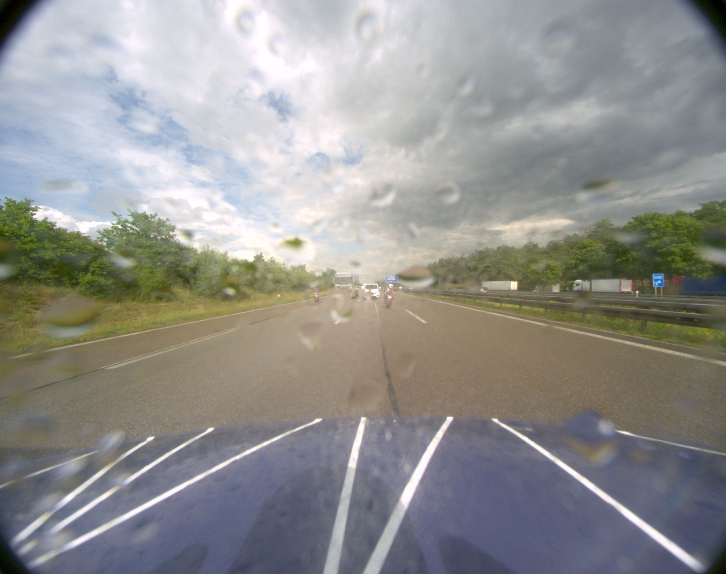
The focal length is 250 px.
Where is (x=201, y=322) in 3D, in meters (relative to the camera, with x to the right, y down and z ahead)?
(-8.64, 1.74, 13.52)

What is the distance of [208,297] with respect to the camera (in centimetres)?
2582

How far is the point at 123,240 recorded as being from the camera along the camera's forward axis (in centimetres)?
2124

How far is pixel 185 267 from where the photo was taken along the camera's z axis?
25.2 metres

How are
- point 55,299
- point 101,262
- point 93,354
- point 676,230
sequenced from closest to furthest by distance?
point 93,354
point 55,299
point 101,262
point 676,230

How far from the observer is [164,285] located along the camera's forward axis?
2032cm

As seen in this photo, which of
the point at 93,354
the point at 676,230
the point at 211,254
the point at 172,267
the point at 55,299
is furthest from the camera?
the point at 676,230

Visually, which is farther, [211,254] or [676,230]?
[676,230]

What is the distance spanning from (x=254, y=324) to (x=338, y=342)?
21.0 feet

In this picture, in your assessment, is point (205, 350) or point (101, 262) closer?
point (205, 350)

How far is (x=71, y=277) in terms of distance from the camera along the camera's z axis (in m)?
15.3

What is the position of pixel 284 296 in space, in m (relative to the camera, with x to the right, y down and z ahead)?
(-13.81, 1.19, 44.26)

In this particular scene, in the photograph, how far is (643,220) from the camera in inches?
1241

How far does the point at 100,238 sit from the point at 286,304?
49.9 feet

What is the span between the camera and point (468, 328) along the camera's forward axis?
31.6 feet

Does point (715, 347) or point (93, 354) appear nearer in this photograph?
point (715, 347)

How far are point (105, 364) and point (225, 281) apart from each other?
22.6 meters

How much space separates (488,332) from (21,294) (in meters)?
21.7

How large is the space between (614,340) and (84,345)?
1650 centimetres

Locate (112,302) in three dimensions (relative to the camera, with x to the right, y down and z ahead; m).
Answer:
(-16.39, 0.82, 16.60)

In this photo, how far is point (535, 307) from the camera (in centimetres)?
1150

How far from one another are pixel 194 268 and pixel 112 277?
818cm

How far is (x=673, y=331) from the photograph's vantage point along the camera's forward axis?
717cm
